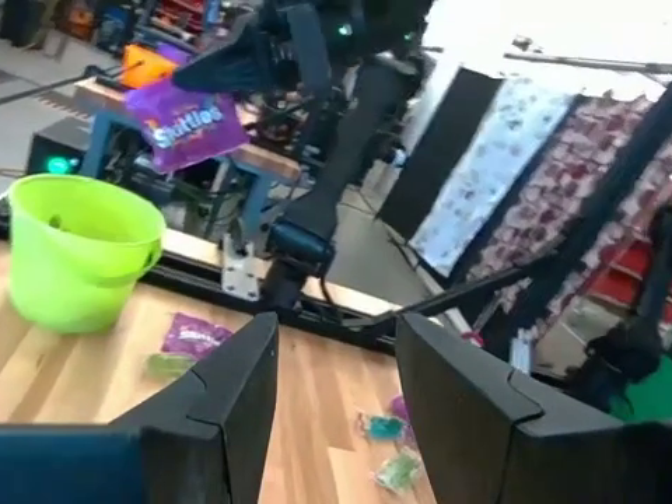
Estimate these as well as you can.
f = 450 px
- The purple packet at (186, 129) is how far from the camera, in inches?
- Around 14.4 in.
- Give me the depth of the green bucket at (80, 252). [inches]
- Around 15.1 in.
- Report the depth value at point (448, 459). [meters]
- Around 0.080 m.
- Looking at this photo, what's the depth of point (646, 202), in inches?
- Around 98.8 in.
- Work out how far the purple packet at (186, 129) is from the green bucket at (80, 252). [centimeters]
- Around 14.5 cm.
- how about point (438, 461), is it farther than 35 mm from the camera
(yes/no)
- Yes.
